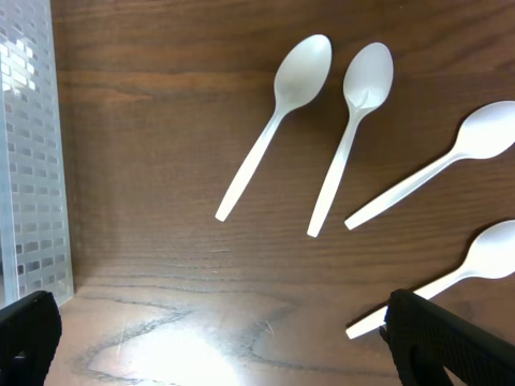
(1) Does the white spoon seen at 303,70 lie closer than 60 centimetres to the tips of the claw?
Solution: yep
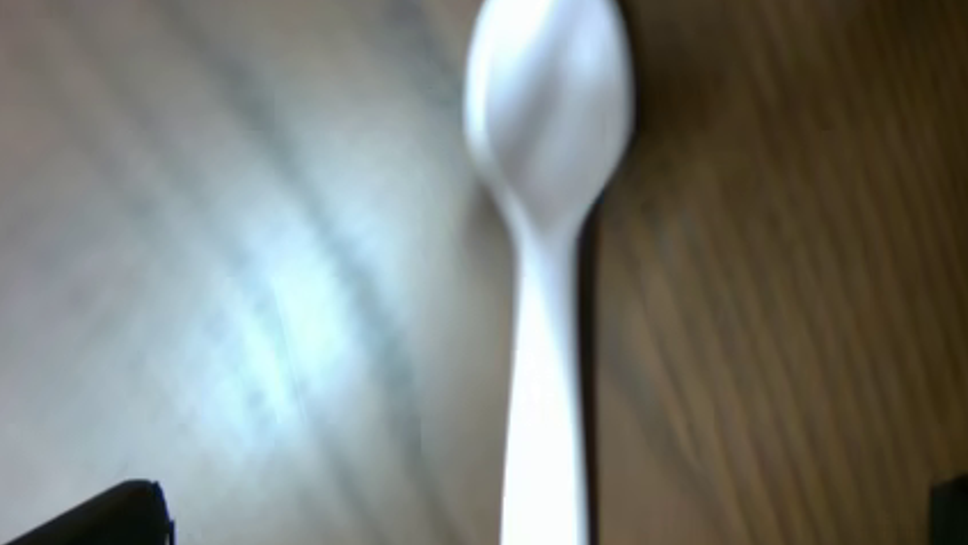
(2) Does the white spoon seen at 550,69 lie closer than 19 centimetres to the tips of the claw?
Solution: yep
